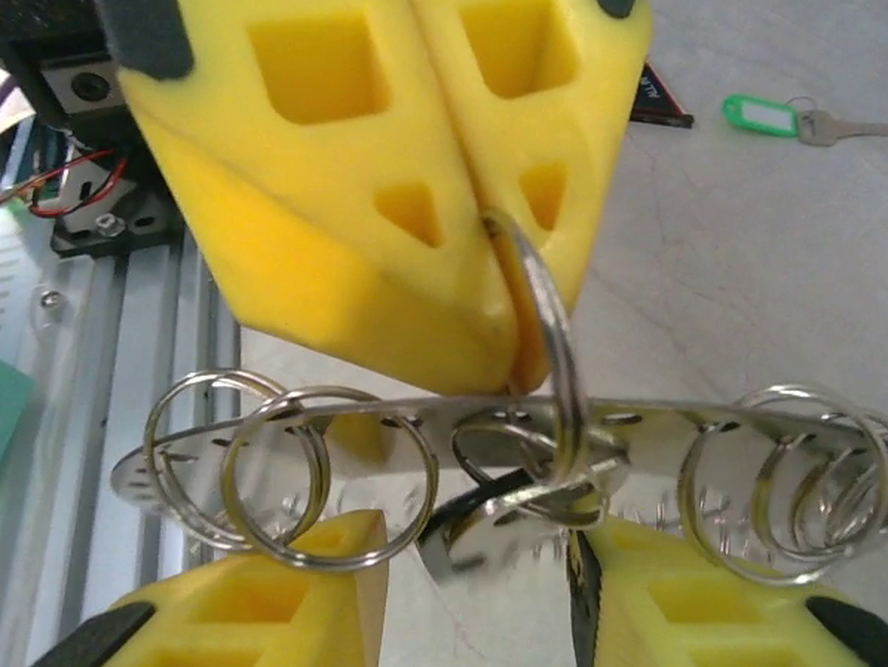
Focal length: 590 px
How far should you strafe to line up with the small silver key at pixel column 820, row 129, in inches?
7.8in to the right
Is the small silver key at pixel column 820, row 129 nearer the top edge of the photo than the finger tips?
yes
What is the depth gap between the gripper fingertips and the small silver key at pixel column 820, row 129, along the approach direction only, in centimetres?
around 27.8cm
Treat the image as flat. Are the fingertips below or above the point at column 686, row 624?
above
